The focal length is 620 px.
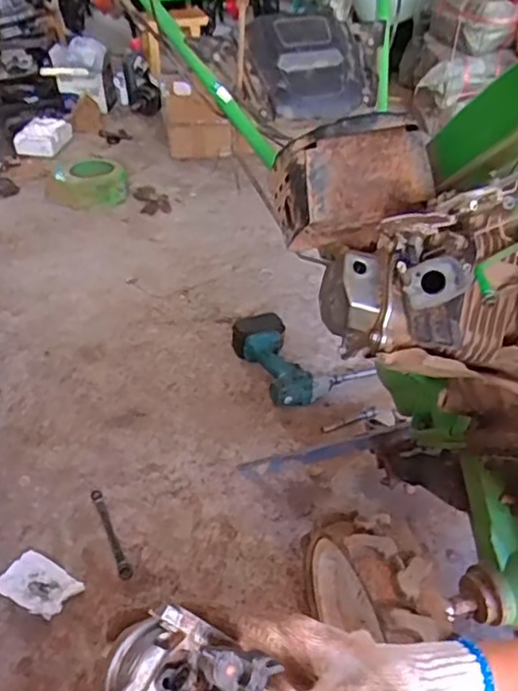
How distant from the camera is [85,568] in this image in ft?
3.31

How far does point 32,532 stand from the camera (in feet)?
3.56

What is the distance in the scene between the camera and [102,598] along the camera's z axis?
0.96 metres

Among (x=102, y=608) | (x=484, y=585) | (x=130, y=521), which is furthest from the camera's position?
(x=130, y=521)

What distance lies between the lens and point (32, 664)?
0.86m

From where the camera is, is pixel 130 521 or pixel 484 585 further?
pixel 130 521

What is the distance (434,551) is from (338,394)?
449 mm

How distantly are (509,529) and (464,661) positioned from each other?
20.24 inches

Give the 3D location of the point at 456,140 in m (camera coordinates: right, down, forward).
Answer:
(0.186, -0.191, 0.613)

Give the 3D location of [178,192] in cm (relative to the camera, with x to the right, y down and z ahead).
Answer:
(-30.0, -56.0, 240.4)

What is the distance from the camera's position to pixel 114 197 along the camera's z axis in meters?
2.28

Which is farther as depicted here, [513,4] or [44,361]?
[513,4]

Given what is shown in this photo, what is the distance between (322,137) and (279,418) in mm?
840

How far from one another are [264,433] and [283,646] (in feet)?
3.31

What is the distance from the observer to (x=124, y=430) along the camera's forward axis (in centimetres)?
130.9

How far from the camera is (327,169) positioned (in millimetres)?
572

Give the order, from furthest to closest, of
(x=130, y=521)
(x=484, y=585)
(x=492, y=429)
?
(x=130, y=521), (x=484, y=585), (x=492, y=429)

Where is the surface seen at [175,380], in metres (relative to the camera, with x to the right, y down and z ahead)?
(-0.197, 0.084, 1.462)

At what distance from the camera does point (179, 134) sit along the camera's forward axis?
2.63 metres

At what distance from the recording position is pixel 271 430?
1304 mm

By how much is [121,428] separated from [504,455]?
0.90m

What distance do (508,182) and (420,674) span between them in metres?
0.37
